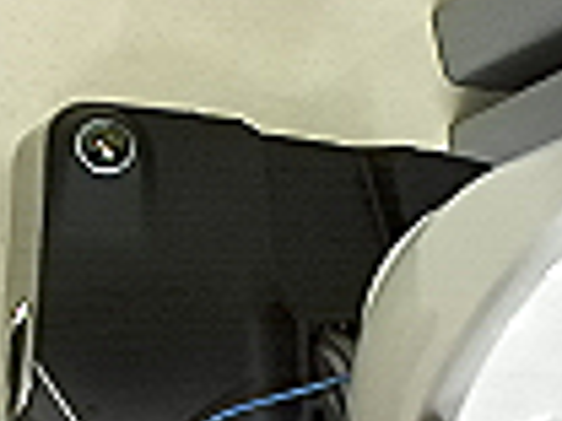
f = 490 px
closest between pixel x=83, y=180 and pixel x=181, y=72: Pixel x=83, y=180.
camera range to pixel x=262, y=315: 46.7 centimetres.
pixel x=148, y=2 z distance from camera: 85.2 centimetres.
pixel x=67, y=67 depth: 76.2 centimetres.
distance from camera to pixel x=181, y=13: 87.8 centimetres.
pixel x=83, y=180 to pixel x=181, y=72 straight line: 46.0 centimetres.
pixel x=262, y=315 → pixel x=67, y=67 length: 54.0 centimetres.
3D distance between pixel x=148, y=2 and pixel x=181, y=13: 5.8 centimetres.
